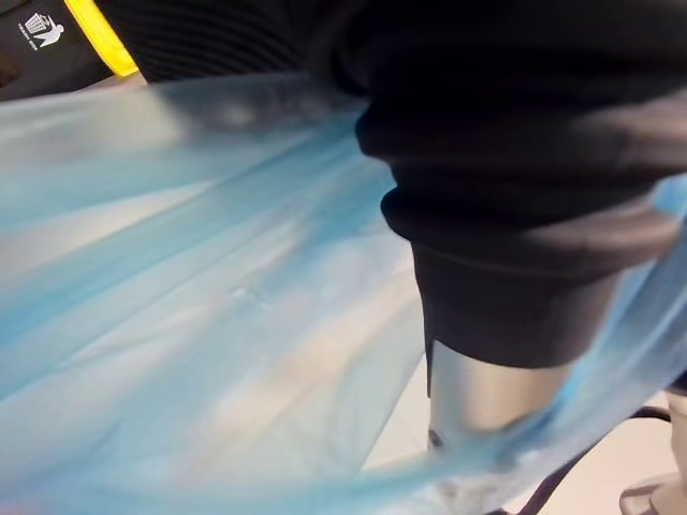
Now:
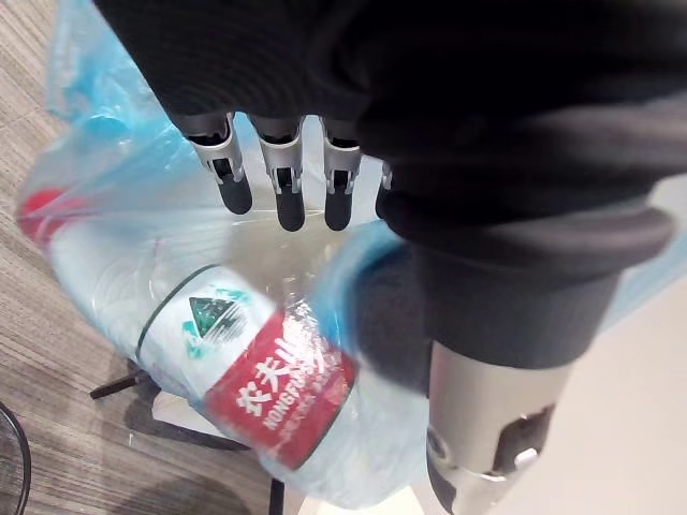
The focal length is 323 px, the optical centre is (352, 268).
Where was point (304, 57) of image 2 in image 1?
on the gripper
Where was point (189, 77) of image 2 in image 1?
on the gripper
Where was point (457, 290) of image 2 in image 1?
on the gripper
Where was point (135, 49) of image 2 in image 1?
on the gripper
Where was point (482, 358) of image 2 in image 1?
on the gripper
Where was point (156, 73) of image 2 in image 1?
on the gripper
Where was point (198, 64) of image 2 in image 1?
on the gripper
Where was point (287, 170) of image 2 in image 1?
moved
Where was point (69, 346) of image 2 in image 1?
out of view
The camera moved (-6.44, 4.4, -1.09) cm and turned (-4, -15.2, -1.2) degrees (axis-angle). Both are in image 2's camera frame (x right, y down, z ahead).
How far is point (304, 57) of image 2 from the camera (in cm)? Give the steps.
In image 1: it moves with the camera, so can't triangulate
Estimated depth ≈ 6.0 cm
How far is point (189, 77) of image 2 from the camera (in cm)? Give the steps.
In image 1: it moves with the camera, so can't triangulate
Estimated depth ≈ 6.9 cm
